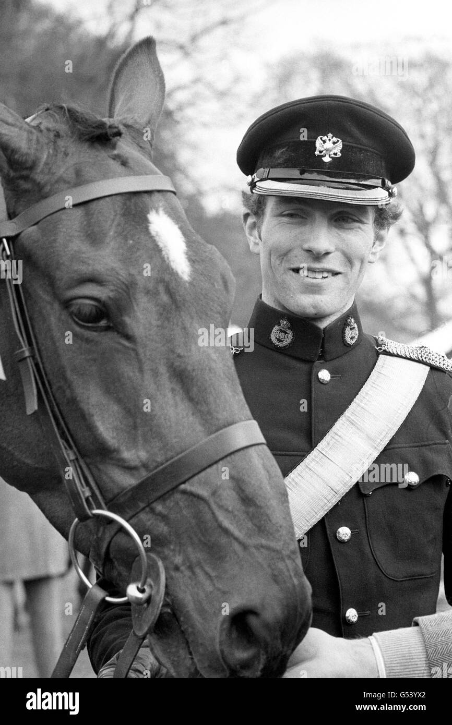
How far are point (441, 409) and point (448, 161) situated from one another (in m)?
12.5

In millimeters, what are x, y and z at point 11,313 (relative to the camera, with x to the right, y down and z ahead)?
(-626, -144, 2582)

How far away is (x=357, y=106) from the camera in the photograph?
3207mm

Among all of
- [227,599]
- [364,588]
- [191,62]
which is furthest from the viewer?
[191,62]

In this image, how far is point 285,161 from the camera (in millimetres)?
3150

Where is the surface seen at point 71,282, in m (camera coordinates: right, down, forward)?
(-0.42, -0.22, 2.41)

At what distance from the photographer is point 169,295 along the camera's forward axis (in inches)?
94.7

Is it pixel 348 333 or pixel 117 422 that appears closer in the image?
pixel 117 422

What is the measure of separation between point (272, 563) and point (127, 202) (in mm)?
1083

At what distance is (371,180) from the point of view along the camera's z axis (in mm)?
3141

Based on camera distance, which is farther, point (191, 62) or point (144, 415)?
point (191, 62)

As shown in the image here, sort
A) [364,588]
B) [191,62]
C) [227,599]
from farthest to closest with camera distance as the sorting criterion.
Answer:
[191,62] > [364,588] > [227,599]

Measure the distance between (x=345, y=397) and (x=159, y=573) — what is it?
1145 mm

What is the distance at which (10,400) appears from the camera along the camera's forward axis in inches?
107

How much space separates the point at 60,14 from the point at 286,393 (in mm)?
11141

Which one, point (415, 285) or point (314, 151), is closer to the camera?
point (314, 151)

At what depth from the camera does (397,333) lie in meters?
15.8

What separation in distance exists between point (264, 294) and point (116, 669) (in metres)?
1.48

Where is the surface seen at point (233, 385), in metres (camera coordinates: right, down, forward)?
(0.02, 0.06, 2.44)

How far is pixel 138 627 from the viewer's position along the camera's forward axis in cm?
233

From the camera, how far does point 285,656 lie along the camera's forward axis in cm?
223

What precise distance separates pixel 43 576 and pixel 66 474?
4.08 metres

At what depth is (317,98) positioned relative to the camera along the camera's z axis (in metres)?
3.23
